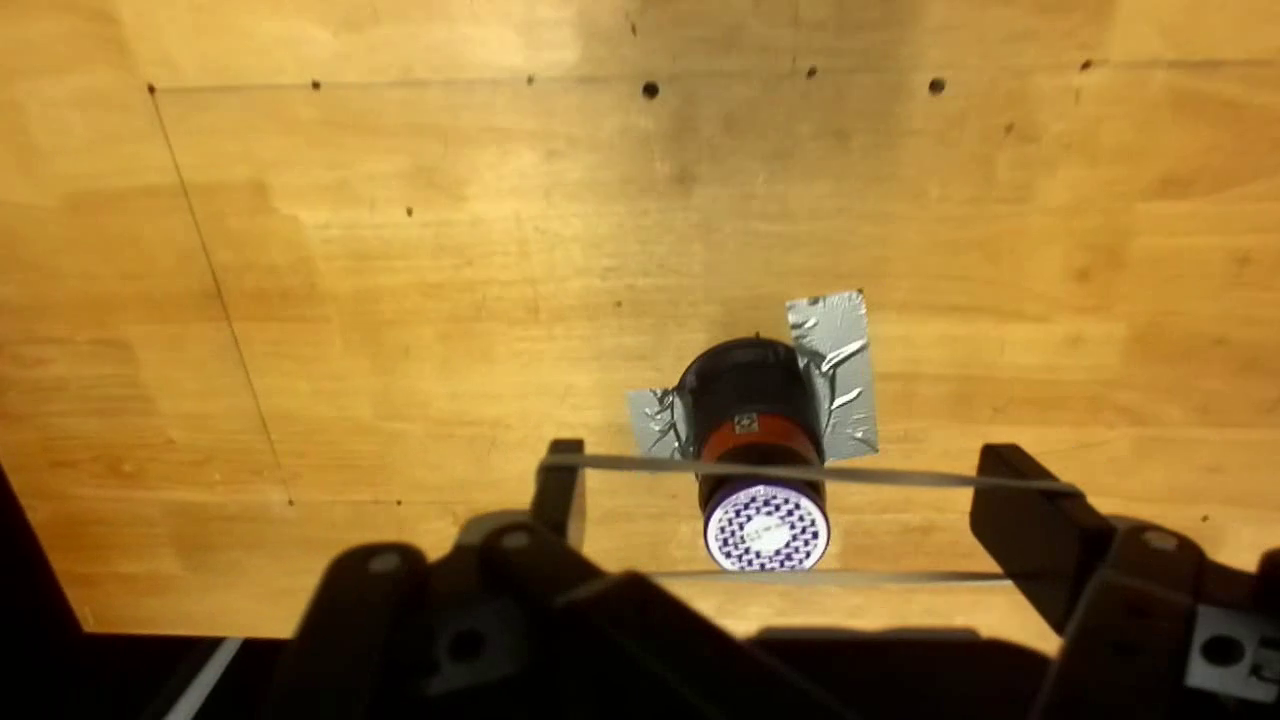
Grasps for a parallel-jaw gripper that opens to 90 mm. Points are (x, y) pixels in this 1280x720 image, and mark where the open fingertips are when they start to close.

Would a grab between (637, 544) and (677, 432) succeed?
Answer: No

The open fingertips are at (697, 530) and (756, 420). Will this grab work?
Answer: Yes

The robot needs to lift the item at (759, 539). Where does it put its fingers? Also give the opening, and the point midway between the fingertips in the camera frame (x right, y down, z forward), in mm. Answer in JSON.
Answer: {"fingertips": [[690, 529], [756, 414]], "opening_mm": 85, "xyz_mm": [44, 61, 407]}

